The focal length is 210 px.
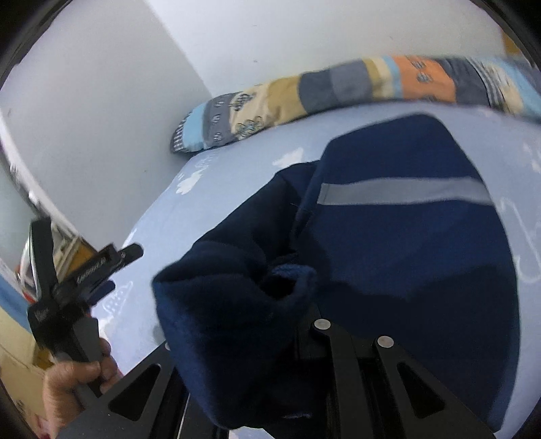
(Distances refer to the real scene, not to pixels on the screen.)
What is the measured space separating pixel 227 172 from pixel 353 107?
15.02 inches

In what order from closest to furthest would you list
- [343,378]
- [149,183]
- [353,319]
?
[343,378]
[353,319]
[149,183]

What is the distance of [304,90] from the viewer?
0.466 meters

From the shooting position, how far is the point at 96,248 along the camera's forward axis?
1.664 ft

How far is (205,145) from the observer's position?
2.238 feet

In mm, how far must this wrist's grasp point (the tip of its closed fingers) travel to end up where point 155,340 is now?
250

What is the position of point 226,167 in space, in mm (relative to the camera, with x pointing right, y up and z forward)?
(-128, 173, 522)

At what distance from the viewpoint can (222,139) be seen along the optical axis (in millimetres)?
642

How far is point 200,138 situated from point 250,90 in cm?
24.7

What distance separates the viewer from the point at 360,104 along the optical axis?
0.448 metres

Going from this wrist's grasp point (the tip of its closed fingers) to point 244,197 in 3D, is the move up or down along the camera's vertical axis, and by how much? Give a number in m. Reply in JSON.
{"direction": "up", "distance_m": 0.101}

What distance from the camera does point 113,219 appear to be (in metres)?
0.567

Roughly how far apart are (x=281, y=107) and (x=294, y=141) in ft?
0.527

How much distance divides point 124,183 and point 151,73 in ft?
1.838

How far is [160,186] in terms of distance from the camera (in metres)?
0.744

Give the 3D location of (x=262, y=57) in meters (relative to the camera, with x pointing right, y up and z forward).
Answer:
(-0.060, 0.854, 0.751)

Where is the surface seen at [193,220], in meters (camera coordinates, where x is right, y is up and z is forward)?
(-0.169, 0.027, 0.411)

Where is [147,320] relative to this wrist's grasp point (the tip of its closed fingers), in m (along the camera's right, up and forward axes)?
(-0.216, -0.111, 0.153)

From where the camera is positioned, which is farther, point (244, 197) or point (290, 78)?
point (290, 78)

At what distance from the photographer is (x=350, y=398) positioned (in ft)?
0.126

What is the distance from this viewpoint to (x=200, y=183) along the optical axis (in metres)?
0.533

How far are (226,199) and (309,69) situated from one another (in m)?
0.832

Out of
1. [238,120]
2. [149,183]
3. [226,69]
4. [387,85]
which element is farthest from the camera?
[226,69]

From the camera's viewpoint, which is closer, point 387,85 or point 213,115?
point 387,85

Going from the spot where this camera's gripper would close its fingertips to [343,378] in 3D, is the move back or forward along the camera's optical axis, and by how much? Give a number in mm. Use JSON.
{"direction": "back", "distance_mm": 83}

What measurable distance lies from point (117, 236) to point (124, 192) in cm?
16.0

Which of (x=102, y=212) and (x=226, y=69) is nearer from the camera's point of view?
(x=102, y=212)
